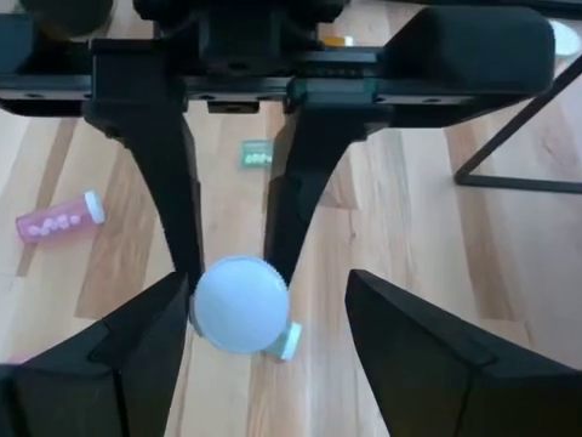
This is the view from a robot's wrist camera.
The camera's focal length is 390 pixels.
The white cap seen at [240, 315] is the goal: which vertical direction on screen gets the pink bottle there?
down
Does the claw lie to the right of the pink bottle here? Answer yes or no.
Yes.
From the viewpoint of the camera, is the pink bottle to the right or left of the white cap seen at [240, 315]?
left
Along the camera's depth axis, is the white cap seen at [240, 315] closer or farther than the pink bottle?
closer
